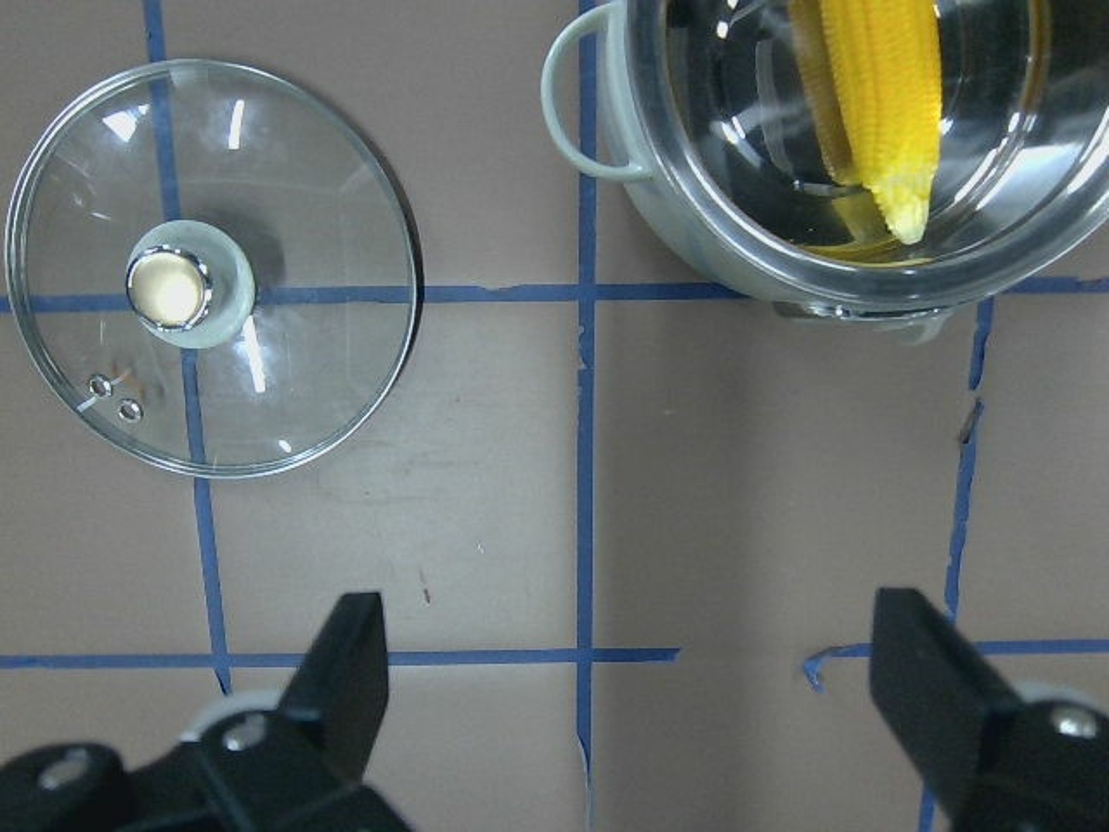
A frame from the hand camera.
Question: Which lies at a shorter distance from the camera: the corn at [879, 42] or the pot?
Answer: the corn

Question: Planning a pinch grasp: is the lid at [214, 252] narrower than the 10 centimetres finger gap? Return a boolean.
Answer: false

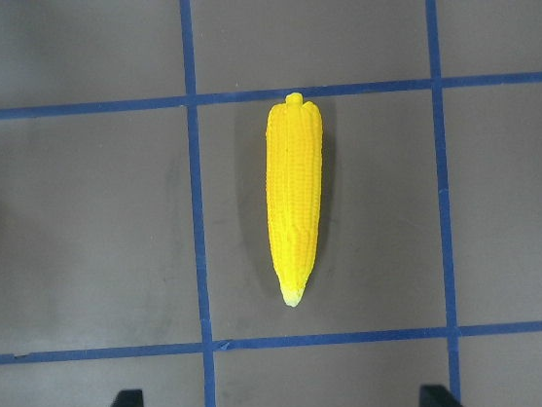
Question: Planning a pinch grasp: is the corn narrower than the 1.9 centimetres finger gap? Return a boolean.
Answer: false

